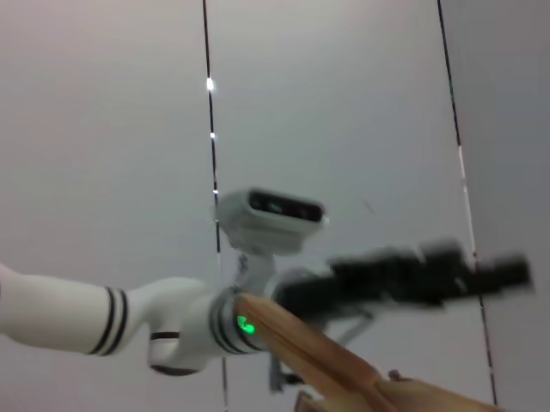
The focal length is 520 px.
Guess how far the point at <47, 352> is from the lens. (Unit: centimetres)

72.2 cm

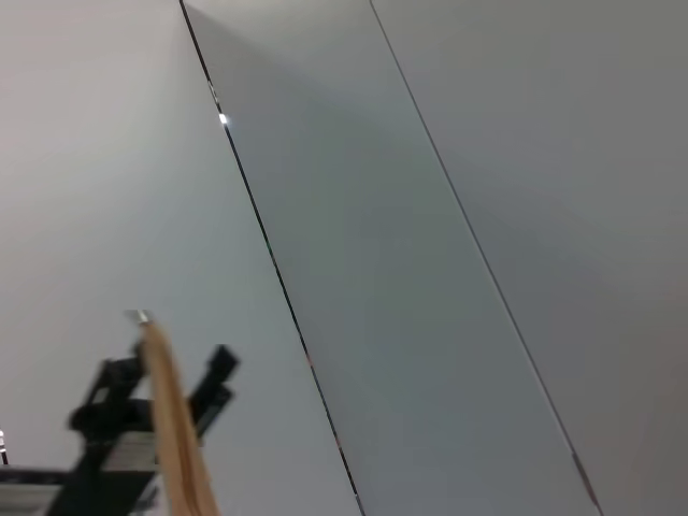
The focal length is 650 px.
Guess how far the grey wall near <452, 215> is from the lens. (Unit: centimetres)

67.8 cm

